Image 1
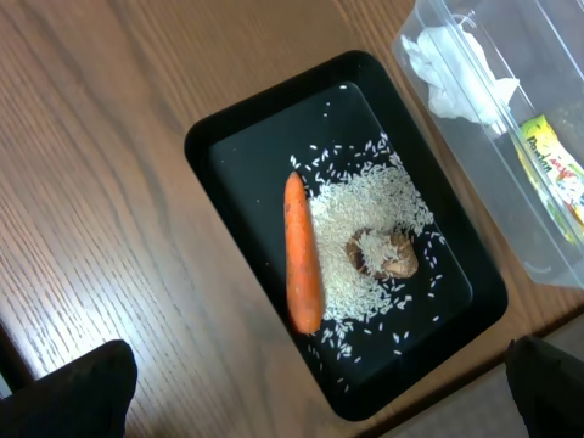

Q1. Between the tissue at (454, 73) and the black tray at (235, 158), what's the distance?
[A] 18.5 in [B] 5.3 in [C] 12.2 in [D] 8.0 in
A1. [D] 8.0 in

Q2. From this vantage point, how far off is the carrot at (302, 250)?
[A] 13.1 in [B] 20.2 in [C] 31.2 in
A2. [A] 13.1 in

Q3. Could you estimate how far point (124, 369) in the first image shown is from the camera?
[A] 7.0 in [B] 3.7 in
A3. [B] 3.7 in

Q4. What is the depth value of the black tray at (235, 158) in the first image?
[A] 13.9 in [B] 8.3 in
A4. [A] 13.9 in

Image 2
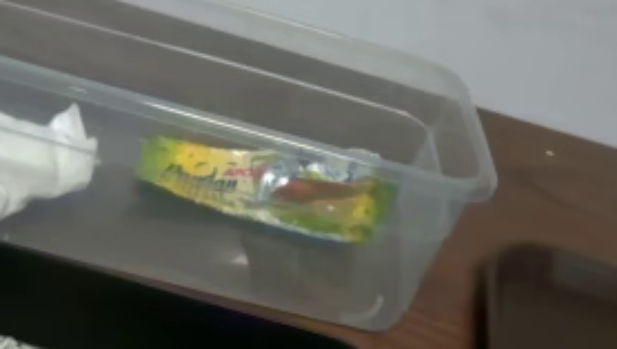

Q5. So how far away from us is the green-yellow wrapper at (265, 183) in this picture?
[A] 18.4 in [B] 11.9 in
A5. [B] 11.9 in

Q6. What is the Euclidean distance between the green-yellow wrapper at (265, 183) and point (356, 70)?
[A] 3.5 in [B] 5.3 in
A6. [B] 5.3 in

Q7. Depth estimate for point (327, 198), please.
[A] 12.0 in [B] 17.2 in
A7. [A] 12.0 in

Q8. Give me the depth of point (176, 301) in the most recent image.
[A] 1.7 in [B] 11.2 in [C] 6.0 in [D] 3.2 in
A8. [B] 11.2 in

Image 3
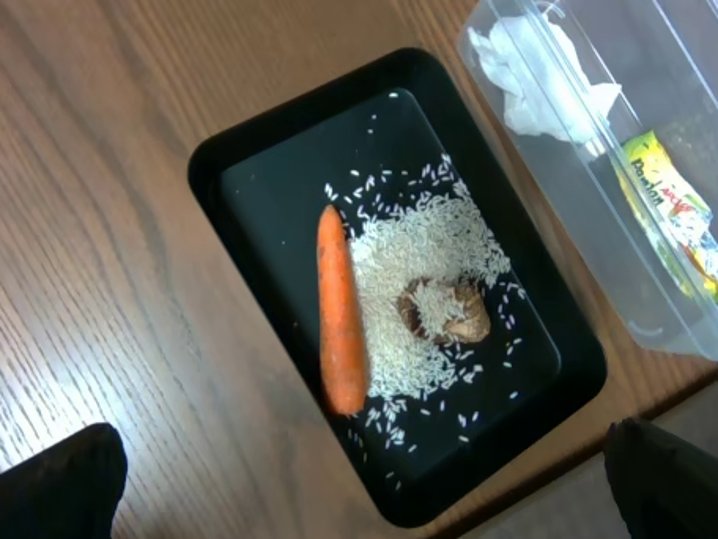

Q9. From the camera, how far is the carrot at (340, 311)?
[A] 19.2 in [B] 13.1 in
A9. [B] 13.1 in

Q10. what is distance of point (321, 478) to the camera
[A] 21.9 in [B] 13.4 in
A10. [B] 13.4 in

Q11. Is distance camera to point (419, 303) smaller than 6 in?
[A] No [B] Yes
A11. [A] No

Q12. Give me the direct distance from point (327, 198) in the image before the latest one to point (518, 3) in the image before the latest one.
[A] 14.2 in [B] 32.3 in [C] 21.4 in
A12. [A] 14.2 in

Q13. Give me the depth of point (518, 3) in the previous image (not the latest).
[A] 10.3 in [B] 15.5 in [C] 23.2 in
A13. [C] 23.2 in

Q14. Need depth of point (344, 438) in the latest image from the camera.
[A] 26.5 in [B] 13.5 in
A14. [B] 13.5 in

